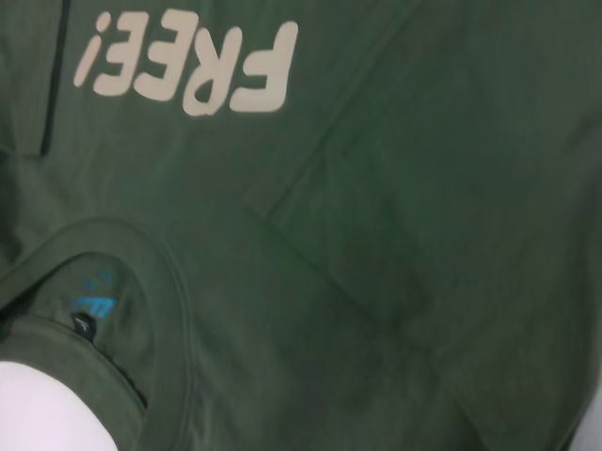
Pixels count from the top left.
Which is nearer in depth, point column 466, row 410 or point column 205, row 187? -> point column 466, row 410
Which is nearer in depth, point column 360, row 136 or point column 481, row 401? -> point column 481, row 401
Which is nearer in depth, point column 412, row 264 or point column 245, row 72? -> point column 412, row 264
